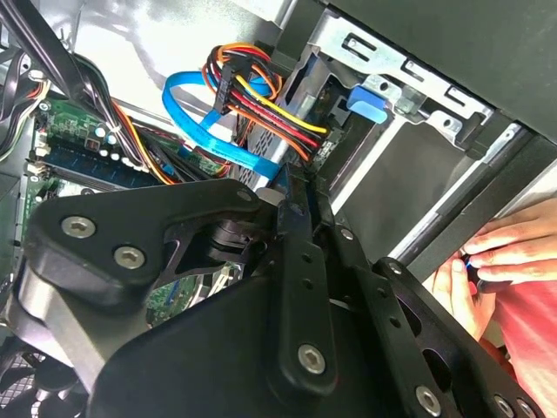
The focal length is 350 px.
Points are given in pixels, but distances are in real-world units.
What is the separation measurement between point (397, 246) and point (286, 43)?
0.118 meters

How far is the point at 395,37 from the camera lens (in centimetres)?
11.3

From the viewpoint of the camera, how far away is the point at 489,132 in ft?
0.471

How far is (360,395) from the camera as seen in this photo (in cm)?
7.1

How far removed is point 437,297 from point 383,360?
1.362ft

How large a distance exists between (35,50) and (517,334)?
695 millimetres

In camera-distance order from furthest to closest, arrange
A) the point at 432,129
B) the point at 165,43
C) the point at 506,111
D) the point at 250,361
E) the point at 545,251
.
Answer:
the point at 545,251 > the point at 165,43 > the point at 432,129 > the point at 506,111 > the point at 250,361

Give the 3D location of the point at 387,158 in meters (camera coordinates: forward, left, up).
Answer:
(0.252, -0.081, 0.035)

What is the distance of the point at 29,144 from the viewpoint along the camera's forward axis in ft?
0.962

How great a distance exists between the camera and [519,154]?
0.481 feet

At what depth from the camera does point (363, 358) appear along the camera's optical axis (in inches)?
3.19

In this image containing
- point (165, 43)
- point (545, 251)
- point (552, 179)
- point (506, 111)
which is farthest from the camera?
point (552, 179)

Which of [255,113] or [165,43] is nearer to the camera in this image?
[255,113]

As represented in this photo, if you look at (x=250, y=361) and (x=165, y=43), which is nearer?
(x=250, y=361)

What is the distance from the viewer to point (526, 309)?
52.4 cm

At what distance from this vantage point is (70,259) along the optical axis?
0.067 m

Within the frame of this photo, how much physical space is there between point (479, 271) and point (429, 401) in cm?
40.0

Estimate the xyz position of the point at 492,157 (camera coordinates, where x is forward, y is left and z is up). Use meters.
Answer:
(0.152, -0.096, 0.022)

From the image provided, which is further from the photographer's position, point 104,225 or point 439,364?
point 439,364

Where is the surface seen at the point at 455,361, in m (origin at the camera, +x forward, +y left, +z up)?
(0.097, -0.051, -0.044)

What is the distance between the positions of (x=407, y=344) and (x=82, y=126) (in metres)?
0.294

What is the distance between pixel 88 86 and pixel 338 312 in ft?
0.631

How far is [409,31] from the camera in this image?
112 mm
